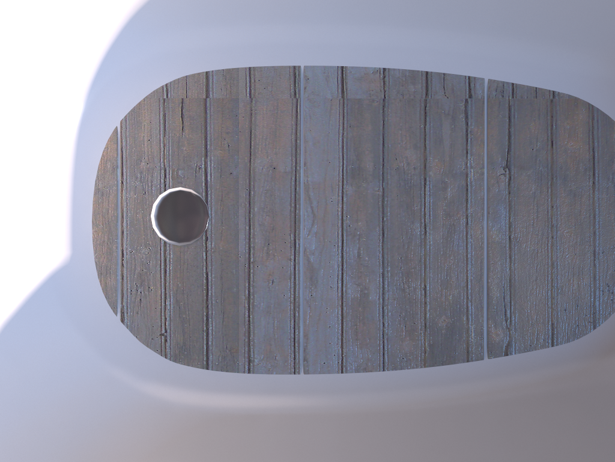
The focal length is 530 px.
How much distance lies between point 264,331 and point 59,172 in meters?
0.54

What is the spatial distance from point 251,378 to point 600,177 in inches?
33.6

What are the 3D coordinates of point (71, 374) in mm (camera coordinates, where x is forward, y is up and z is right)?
(1042, -280, -461)

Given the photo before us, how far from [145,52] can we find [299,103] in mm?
332

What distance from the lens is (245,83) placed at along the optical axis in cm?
113

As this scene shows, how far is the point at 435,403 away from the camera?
1089mm

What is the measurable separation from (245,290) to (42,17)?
63 centimetres

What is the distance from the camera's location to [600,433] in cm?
96

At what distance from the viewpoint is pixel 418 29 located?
1081 millimetres

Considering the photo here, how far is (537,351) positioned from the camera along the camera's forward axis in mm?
1130

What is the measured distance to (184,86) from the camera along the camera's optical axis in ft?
3.71

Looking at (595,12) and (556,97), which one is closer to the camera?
(595,12)

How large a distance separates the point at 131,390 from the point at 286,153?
1.91ft

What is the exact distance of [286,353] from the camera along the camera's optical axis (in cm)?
113

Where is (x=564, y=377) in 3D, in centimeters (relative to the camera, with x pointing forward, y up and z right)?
(110, -30, 53)

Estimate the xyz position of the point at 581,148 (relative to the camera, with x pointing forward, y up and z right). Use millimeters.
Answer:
(1129, 174, 581)

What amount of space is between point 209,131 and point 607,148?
33.3 inches

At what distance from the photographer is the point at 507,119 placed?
1.13m

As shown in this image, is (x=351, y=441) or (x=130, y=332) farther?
(x=130, y=332)

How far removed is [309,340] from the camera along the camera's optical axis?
3.71 feet
